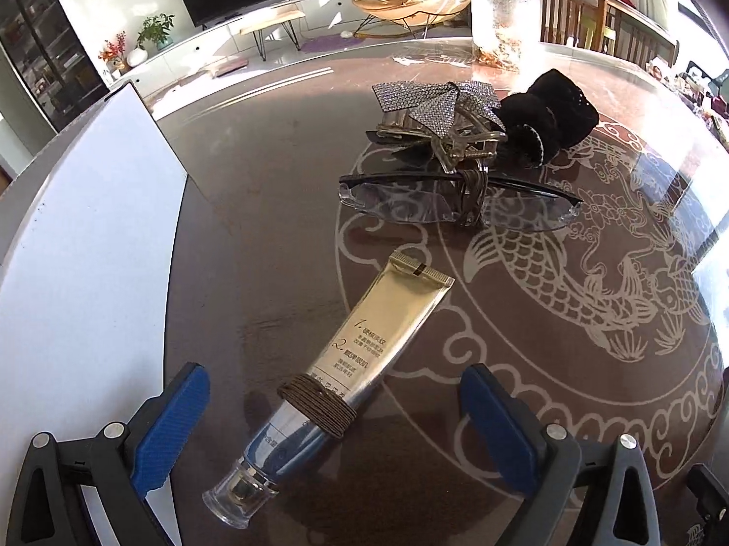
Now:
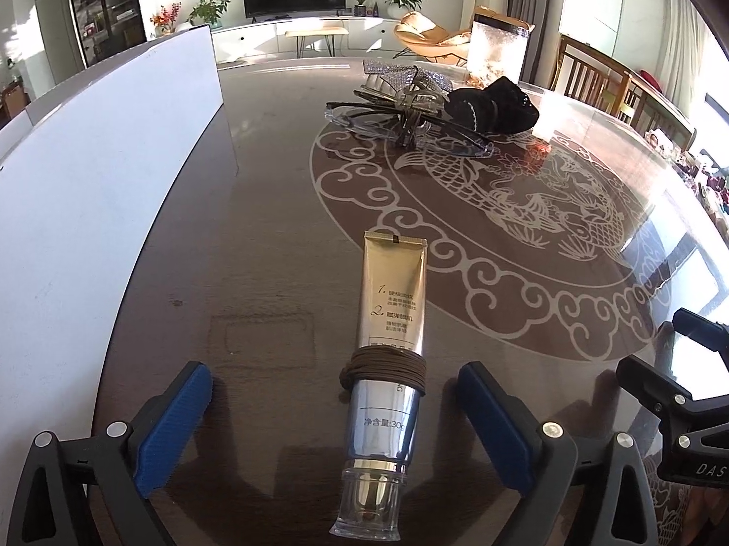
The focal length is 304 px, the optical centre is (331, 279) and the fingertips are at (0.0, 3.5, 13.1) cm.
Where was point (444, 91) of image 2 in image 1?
[491, 111]
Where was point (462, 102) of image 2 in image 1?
[521, 126]
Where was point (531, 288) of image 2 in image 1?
[630, 429]
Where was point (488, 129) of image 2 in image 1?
[552, 155]
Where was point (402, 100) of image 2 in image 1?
[451, 150]
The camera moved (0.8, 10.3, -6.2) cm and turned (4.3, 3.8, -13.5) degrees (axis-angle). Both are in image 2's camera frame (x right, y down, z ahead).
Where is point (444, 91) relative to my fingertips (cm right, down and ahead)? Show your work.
Same point in image 1: (491, 111)
Lens distortion: too large to triangulate
Depth by eye ≈ 22.2 cm
Right of the camera ≈ 10.2 cm
Down from the camera ≈ -16.9 cm
From the fingertips = (right, down, depth) - fingertips = (10.2, -16.9, 22.2) - (0.0, 3.5, 13.1) = (10.2, -20.4, 9.1) cm
Is that point where the fingertips would close? no
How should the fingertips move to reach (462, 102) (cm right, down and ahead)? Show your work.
Same point in image 1: (521, 126)
Lens distortion: too large to triangulate
Depth by eye ≈ 22.1 cm
Right of the camera ≈ 11.8 cm
Down from the camera ≈ -15.9 cm
From the fingertips = (right, down, depth) - fingertips = (11.8, -15.9, 22.1) - (0.0, 3.5, 13.1) = (11.8, -19.4, 9.0) cm
Is that point where the fingertips would close? no
